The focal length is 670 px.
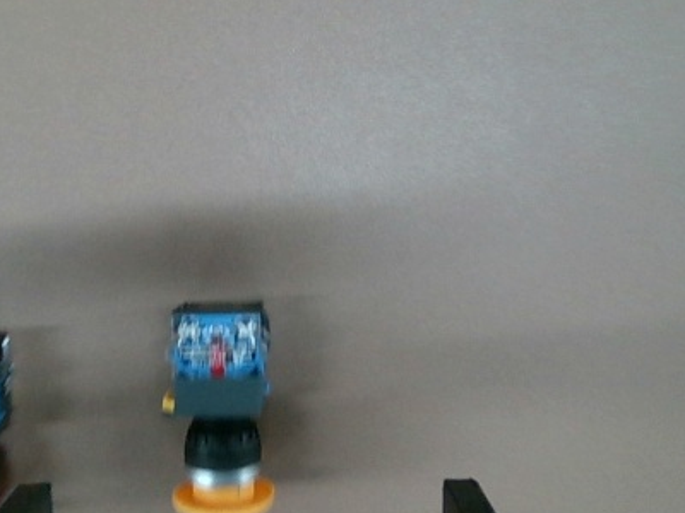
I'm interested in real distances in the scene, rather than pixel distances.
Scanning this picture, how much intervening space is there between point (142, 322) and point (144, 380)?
0.081 feet

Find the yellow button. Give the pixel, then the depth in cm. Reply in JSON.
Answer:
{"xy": [221, 412], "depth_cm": 24.5}

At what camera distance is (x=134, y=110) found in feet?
0.847

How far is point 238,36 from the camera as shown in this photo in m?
0.258

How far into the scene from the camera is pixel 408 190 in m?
0.270

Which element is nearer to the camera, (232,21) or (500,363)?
(232,21)

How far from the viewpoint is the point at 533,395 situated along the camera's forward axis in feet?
0.926

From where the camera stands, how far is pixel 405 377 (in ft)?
0.911

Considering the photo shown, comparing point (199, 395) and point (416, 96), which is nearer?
point (199, 395)

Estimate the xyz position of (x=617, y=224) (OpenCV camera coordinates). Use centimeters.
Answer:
(11.1, -1.3, 27.7)

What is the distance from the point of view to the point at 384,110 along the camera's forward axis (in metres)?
0.266

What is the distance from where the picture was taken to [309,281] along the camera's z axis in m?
0.271

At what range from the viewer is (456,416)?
281mm

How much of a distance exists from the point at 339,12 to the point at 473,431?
0.589ft

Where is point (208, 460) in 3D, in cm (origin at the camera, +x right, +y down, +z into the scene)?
(-5.1, 7.7, 24.5)

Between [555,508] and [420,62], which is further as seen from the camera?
[555,508]

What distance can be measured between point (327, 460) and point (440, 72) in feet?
0.544

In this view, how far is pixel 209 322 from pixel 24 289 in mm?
83
